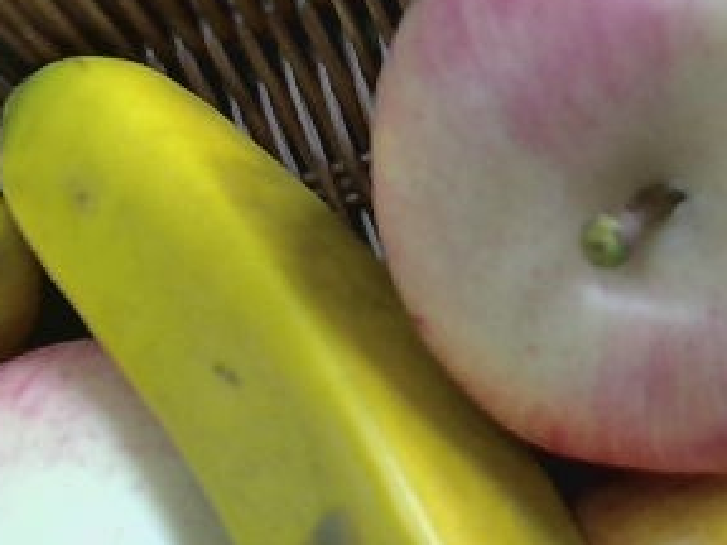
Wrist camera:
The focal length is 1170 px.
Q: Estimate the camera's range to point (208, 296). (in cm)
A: 15
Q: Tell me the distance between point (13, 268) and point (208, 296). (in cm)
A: 5
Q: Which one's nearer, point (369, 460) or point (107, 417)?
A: point (369, 460)
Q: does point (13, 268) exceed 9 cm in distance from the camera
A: Yes.
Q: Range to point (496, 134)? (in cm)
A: 13
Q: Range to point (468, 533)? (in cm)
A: 13
